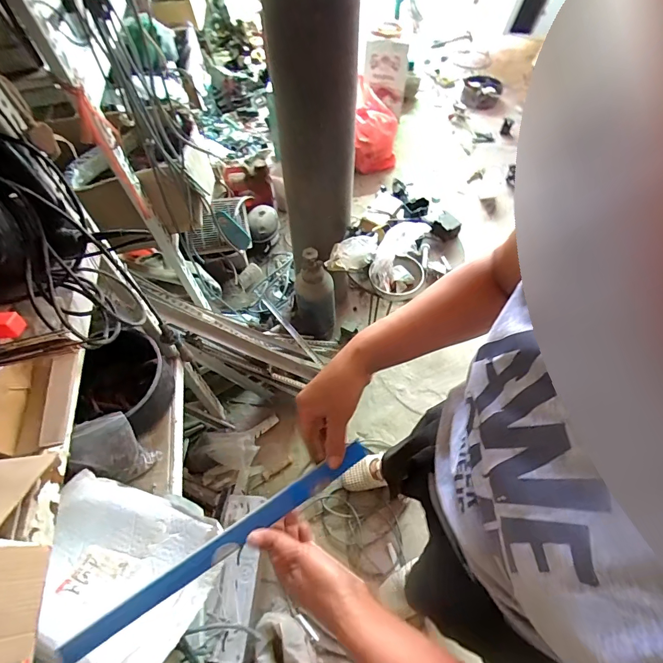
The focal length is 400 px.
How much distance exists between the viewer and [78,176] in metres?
1.044

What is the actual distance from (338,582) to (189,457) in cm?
105.8

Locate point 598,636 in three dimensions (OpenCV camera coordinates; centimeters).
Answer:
(12.5, 14.3, 18.5)

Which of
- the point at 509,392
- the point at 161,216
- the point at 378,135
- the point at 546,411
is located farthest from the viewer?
the point at 378,135

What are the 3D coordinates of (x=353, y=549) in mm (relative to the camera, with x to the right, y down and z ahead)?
(64, 648, 1173)

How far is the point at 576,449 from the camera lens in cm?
21.9

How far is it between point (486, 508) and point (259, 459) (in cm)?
112.1

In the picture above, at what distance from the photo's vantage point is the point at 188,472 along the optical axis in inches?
48.74

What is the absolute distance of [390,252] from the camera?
43.73 inches

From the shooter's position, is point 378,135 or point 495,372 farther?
point 378,135

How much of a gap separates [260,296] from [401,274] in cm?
70.7

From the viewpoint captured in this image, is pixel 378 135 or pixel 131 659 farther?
pixel 378 135

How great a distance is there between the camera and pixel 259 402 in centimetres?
142.4

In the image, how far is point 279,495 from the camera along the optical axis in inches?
17.13

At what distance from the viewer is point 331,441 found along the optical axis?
1.434 feet

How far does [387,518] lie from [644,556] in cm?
118.4

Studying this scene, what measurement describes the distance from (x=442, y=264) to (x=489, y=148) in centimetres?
139.3

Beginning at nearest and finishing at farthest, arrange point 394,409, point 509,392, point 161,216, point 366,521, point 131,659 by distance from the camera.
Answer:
point 509,392, point 131,659, point 161,216, point 366,521, point 394,409

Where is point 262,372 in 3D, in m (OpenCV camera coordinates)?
(-0.224, 0.133, 1.280)

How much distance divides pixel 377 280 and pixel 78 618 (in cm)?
91.3

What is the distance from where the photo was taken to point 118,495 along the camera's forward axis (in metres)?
0.680

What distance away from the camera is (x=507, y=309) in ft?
0.992
